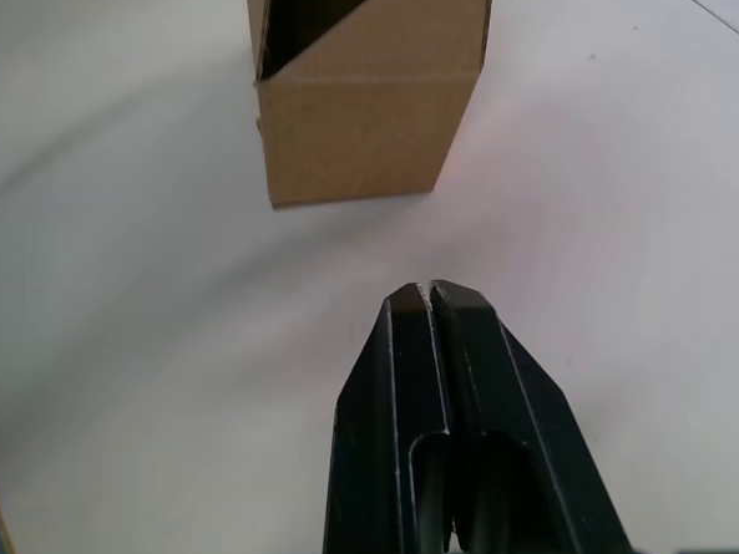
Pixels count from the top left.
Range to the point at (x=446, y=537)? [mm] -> It's about 65 mm away.
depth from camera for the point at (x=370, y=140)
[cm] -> Looks like 16.1 cm.
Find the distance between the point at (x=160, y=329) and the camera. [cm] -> About 16.6 cm from the camera.
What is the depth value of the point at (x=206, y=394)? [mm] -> It's 156 mm away.
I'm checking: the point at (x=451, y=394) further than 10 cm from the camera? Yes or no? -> no
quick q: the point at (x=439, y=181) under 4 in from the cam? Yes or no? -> no
